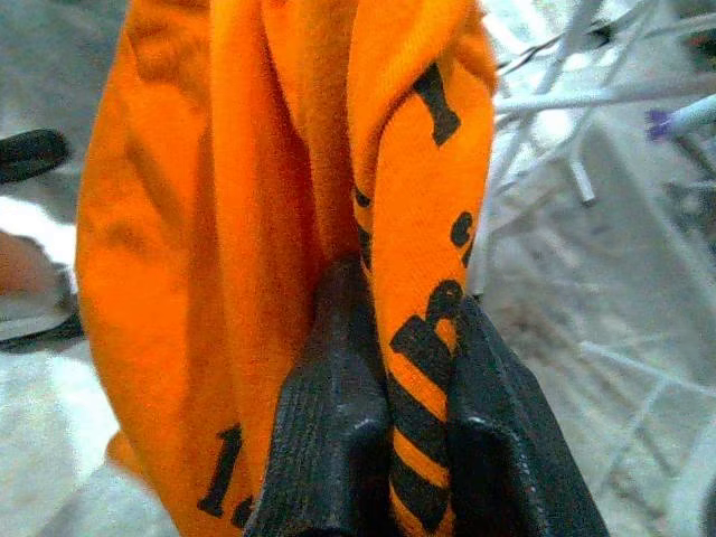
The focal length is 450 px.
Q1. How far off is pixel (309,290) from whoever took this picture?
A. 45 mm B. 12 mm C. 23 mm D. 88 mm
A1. D. 88 mm

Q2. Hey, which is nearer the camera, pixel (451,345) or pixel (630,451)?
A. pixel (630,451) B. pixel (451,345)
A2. B. pixel (451,345)

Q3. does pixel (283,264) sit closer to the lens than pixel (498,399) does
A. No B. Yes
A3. A. No

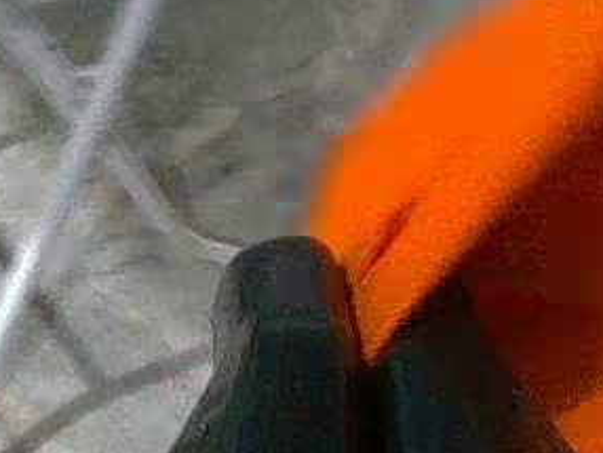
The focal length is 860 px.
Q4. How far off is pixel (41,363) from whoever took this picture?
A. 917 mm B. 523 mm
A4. A. 917 mm

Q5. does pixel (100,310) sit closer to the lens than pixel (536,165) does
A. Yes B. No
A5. B. No

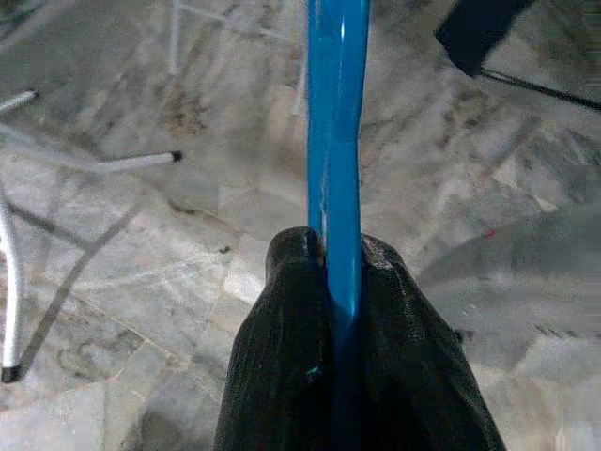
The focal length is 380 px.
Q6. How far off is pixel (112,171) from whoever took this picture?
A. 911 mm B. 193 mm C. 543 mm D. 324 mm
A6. A. 911 mm

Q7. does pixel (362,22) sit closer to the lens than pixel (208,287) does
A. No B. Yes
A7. B. Yes

